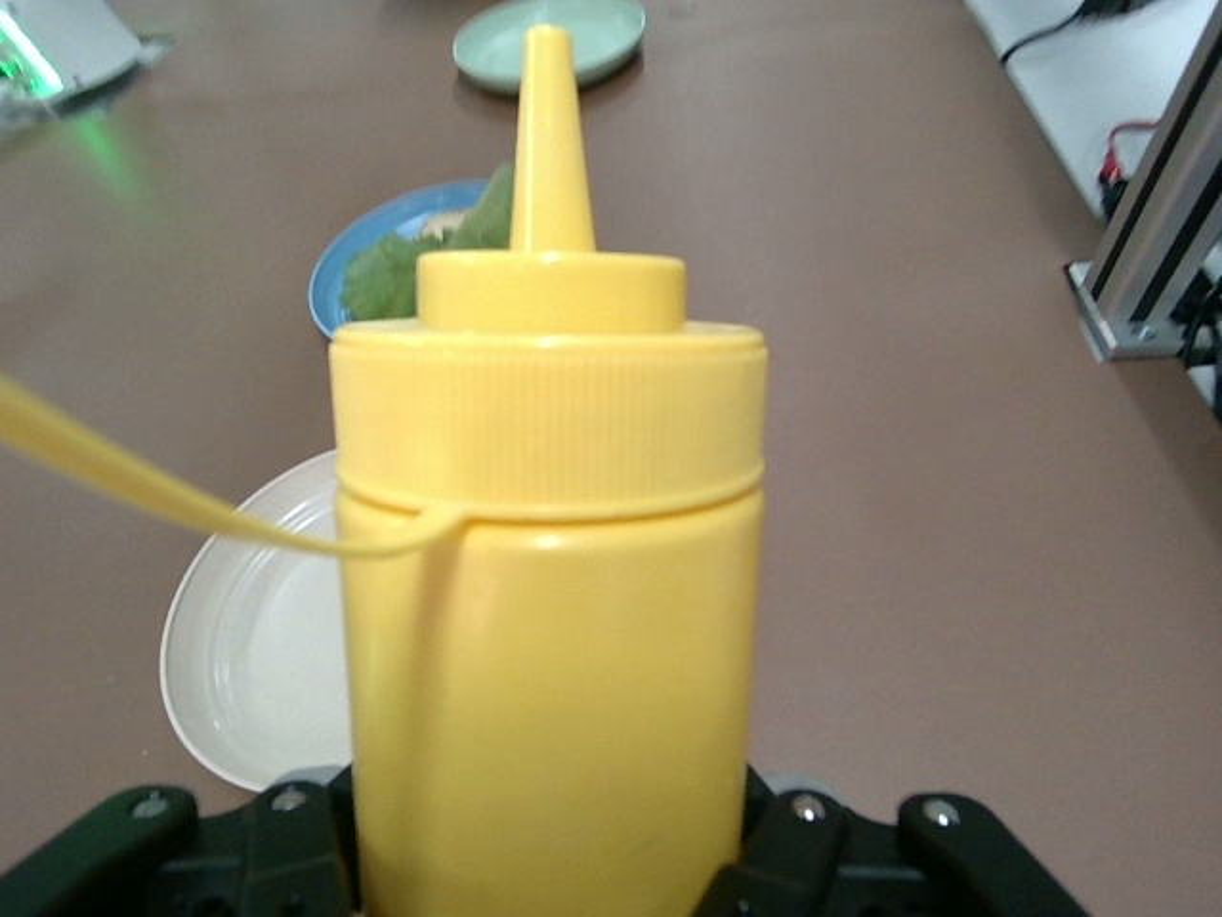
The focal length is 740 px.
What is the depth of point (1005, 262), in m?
0.501
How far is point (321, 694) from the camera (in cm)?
36.0
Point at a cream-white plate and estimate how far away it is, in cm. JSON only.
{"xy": [252, 640], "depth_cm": 38.3}
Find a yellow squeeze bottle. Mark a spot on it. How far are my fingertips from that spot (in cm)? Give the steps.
Where the fingertips would meet: pixel (567, 730), depth ≈ 16.4 cm
Yellow squeeze bottle: pixel (548, 663), depth ≈ 7.6 cm
Ahead = object depth - fingertip depth = 7.6 - 16.4 = -8.8 cm
Right of the fingertips ≈ 0.4 cm
Down from the fingertips ≈ -3.9 cm
Distance = √(ahead² + right² + down²) = √((-8.8)² + 0.4² + (-3.9)²) = 9.6 cm
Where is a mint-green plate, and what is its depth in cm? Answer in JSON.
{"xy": [600, 52], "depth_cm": 72.7}
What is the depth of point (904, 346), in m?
0.465
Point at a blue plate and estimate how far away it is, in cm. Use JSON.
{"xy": [405, 214], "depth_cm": 58.0}
